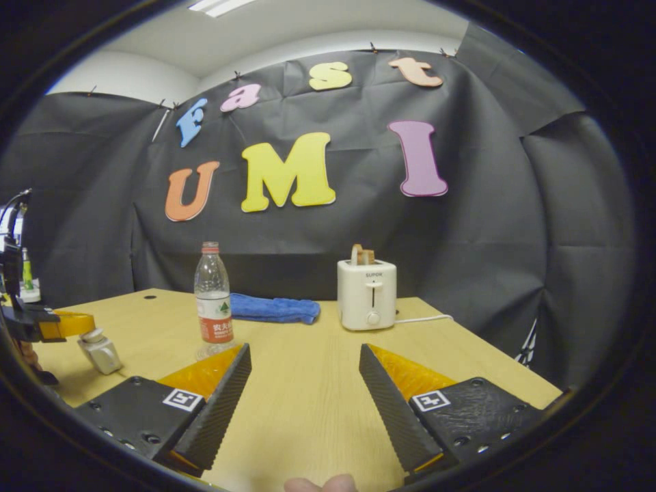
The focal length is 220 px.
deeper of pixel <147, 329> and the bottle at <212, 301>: pixel <147, 329>
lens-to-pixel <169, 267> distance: 83 centimetres
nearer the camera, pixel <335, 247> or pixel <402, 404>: pixel <402, 404>
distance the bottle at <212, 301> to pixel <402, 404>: 34 centimetres
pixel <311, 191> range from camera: 70 centimetres
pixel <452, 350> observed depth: 32 centimetres
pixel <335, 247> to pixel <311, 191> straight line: 22 centimetres
